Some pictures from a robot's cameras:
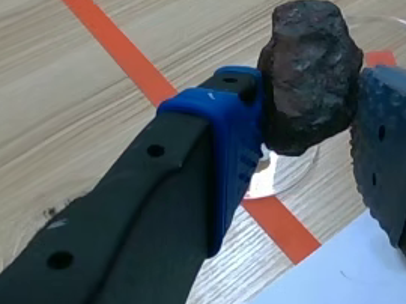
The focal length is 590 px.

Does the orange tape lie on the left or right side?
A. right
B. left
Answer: A
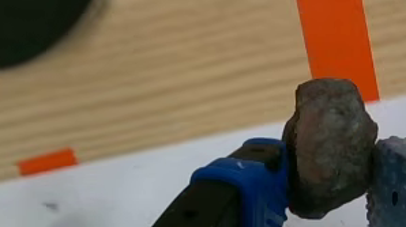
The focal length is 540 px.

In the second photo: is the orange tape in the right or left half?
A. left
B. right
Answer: B
